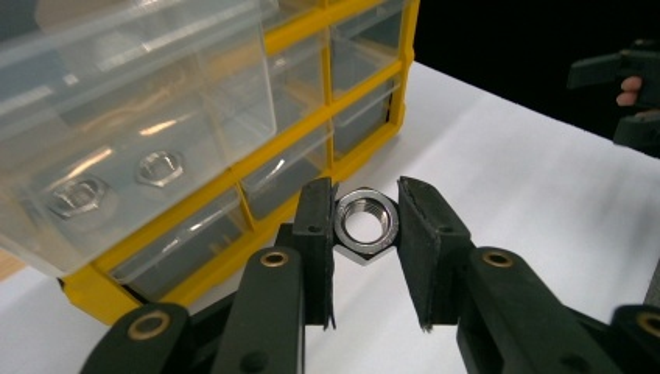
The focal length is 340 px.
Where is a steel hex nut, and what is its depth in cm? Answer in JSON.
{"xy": [161, 165], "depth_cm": 13.8}
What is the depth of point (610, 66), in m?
0.300
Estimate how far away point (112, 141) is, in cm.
11.9
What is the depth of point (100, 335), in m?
0.319
